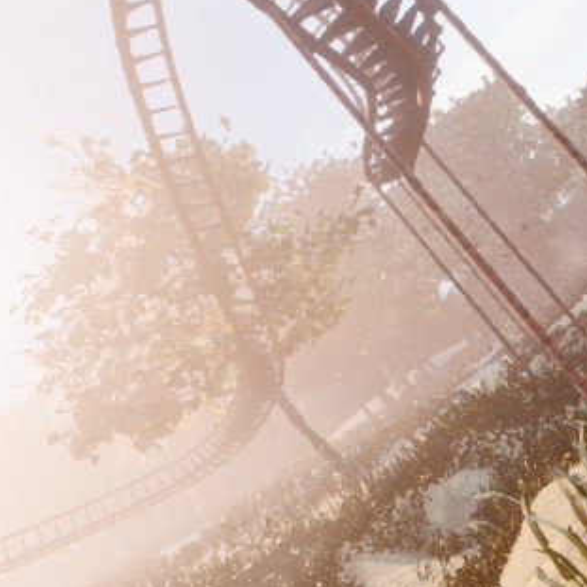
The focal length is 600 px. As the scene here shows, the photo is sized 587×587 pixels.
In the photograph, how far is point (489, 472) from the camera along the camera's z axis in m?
15.0

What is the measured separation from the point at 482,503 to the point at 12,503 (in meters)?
85.7

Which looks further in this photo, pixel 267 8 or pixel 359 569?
pixel 359 569

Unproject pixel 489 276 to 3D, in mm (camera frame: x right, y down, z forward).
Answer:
(2987, -262, 8715)

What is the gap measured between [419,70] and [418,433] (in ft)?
92.2

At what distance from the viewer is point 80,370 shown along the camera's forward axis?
33.1 metres

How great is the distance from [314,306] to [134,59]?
17.3 metres

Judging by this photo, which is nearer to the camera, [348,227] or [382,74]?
[382,74]

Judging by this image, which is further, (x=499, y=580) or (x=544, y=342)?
(x=499, y=580)

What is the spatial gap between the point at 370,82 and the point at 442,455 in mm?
10385

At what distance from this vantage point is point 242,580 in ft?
67.5

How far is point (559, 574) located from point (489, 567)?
360 centimetres

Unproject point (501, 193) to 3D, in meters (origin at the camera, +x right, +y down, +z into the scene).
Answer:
(25.31, -12.20, 69.29)

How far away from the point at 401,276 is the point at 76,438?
1997 inches

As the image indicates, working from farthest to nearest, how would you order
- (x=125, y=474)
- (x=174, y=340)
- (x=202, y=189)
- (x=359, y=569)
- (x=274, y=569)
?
(x=125, y=474), (x=202, y=189), (x=174, y=340), (x=274, y=569), (x=359, y=569)

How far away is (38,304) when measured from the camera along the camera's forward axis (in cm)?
2926

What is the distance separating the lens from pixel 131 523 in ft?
267

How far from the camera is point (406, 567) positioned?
13.4 metres

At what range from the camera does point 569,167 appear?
67.9 meters

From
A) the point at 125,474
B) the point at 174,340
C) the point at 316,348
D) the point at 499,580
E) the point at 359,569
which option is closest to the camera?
the point at 499,580

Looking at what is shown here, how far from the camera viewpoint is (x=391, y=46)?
36.6ft

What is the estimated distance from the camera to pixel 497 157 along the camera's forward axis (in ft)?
246

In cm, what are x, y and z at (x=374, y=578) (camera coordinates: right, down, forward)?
(191, 628, 1360)
